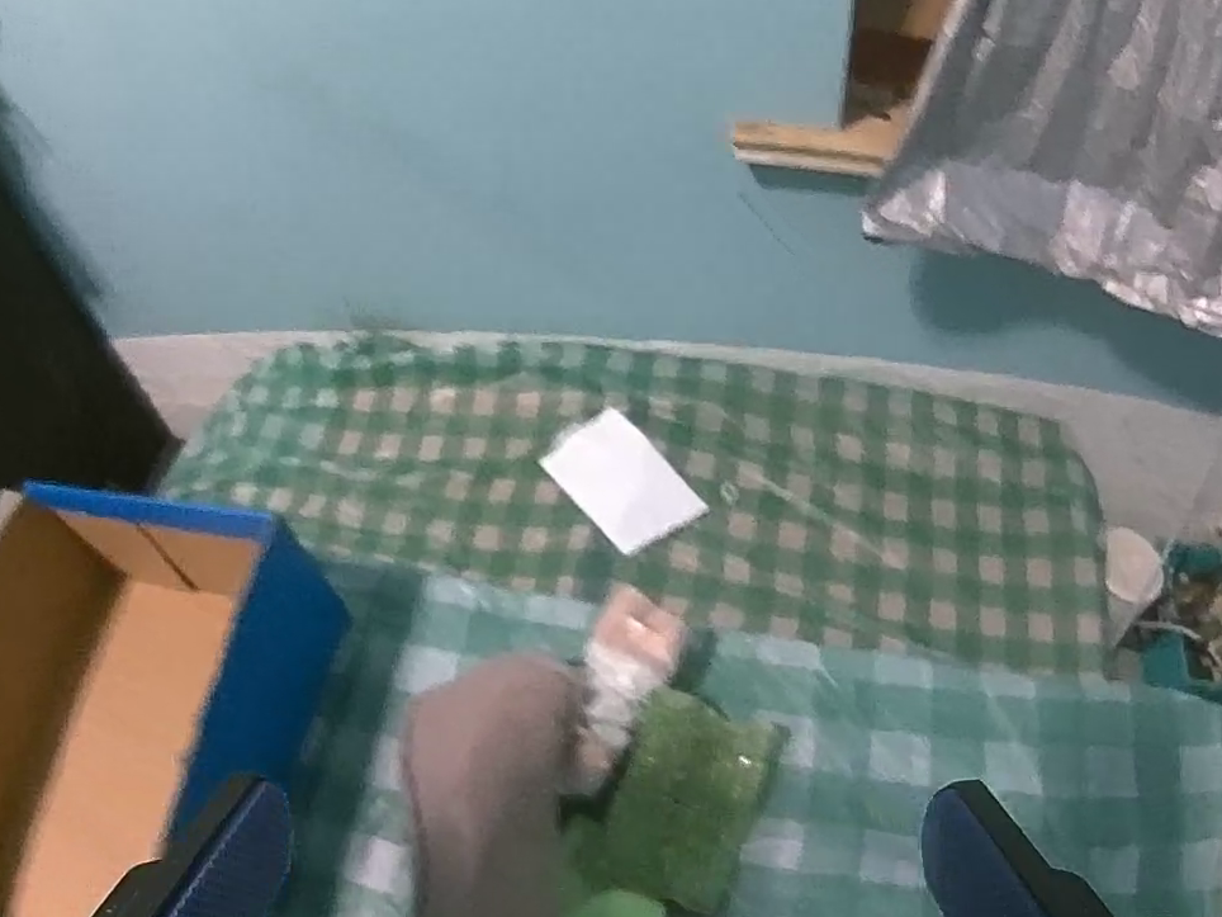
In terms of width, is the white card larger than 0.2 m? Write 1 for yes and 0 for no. 0
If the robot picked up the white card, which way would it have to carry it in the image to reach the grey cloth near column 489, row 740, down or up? Down.
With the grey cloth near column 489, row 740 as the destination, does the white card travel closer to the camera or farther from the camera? Closer.
